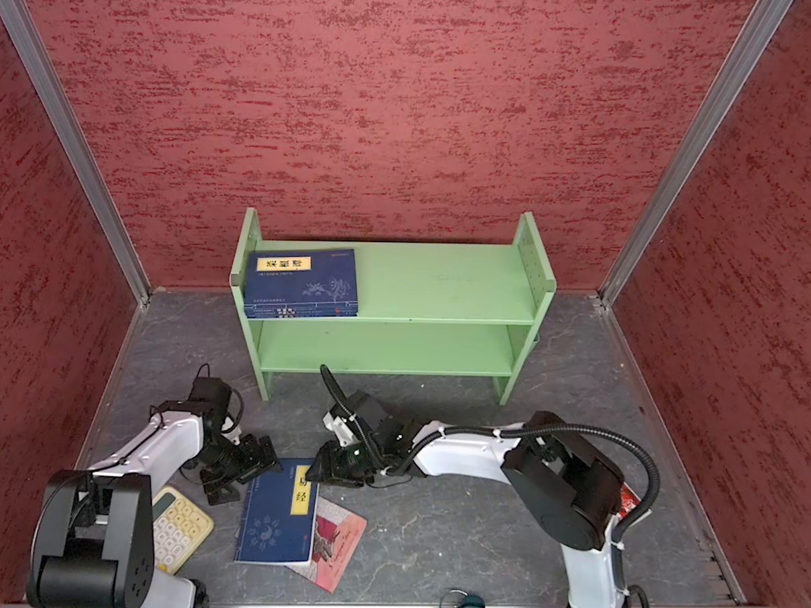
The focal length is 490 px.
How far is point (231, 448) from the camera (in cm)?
77.8
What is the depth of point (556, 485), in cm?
51.2
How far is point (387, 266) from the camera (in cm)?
90.6
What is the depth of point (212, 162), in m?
0.993
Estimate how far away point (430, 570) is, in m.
0.818
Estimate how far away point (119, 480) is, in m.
0.465
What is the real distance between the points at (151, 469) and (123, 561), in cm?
9.9
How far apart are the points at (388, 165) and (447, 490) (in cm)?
64.7
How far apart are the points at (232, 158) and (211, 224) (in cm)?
18.1
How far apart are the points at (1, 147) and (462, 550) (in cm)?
100.6
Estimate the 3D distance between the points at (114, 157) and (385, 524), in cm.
89.5
